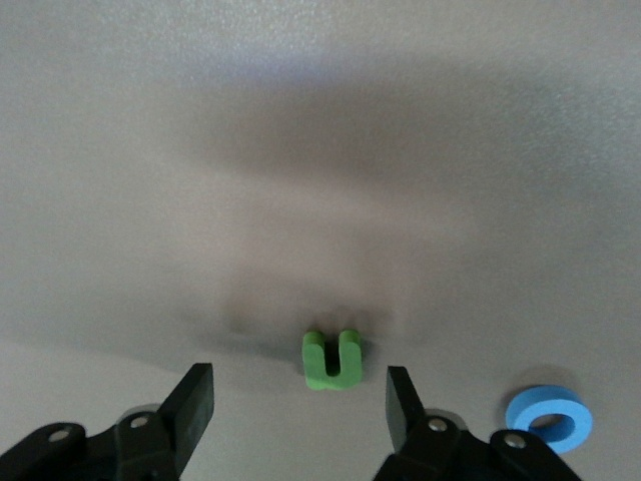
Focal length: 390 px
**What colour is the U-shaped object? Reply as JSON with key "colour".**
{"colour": "green"}

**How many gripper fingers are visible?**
Two fingers

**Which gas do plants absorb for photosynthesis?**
Carbon dioxide

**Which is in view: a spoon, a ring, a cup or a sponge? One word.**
Ring

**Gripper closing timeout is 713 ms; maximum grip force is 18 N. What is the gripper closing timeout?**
713 ms

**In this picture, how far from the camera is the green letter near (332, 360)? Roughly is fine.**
0.17 m.

